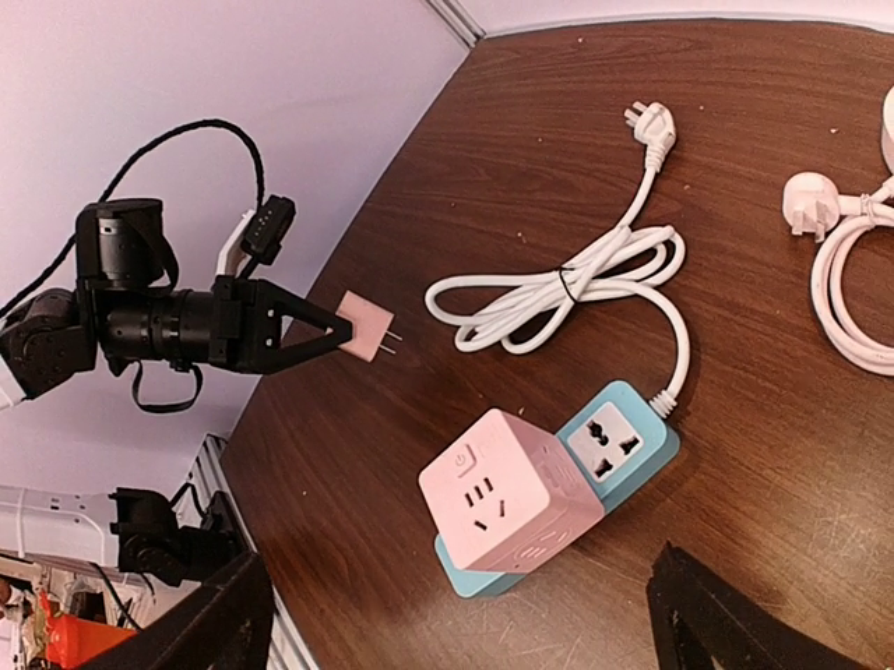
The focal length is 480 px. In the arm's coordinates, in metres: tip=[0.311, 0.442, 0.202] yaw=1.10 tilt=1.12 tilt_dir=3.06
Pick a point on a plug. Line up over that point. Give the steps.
Plug: at (653, 126)
Where the gripper would land: (672, 576)
Error right in the picture ≈ 0.073 m, ignoring height (the point only appears left of the landing spot because of the viewpoint)
Error up in the picture ≈ 0.295 m
Picture right, in the arm's axes = (cos(yaw), sin(yaw)) = (cos(1.10), sin(1.10)) = (0.454, 0.891)
Picture up, in the arm's axes = (-sin(yaw), cos(yaw)) = (-0.891, 0.454)
Move = error right × picture right + error up × picture up = 0.073 × (0.454, 0.891) + 0.295 × (-0.891, 0.454) = (-0.230, 0.199) m
New position = tip + move = (0.311, 0.442) + (-0.230, 0.199) = (0.081, 0.641) m
Length of the move = √((-0.230)² + 0.199²) = 0.304 m
Lined up already (within 0.02 m)? 0.304 ≥ 0.02, so no
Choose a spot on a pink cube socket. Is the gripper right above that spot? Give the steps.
Pink cube socket: at (507, 494)
Where the gripper would land: (672, 576)
Error right in the picture ≈ -0.045 m
Error up in the picture ≈ 0.044 m
Picture right, in the arm's axes = (cos(yaw), sin(yaw)) = (cos(1.10), sin(1.10)) = (0.454, 0.891)
Picture up, in the arm's axes = (-sin(yaw), cos(yaw)) = (-0.891, 0.454)
Move = error right × picture right + error up × picture up = -0.045 × (0.454, 0.891) + 0.044 × (-0.891, 0.454) = (-0.060, -0.020) m
New position = tip + move = (0.311, 0.442) + (-0.060, -0.020) = (0.251, 0.422) m
Length of the move = √((-0.060)² + (-0.020)²) = 0.063 m
Lined up (within 0.02 m)? 0.063 ≥ 0.02, so no
